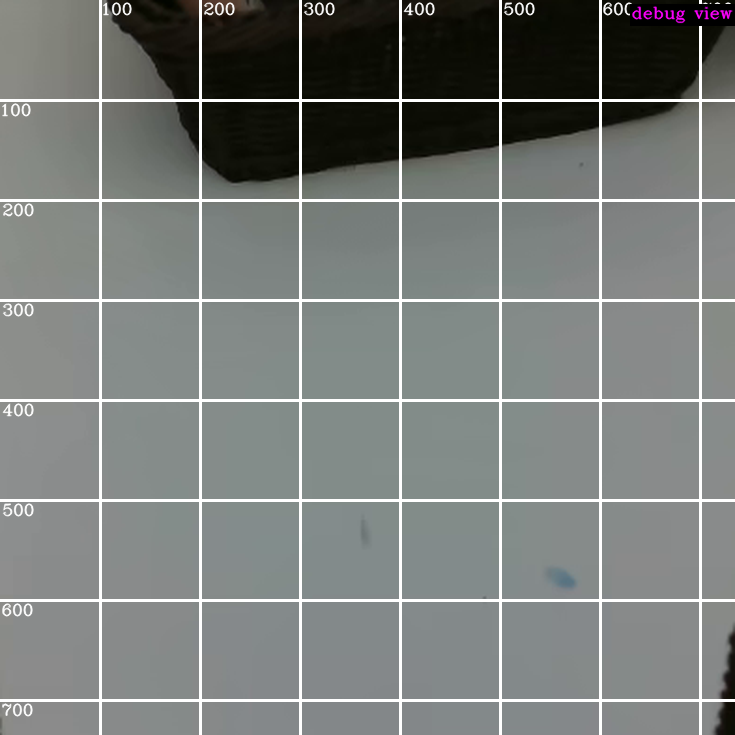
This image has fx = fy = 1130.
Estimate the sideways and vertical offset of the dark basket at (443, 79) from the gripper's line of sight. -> 5.4 cm to the right, then 0.6 cm up
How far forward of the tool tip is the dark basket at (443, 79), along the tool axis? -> 41.8 cm
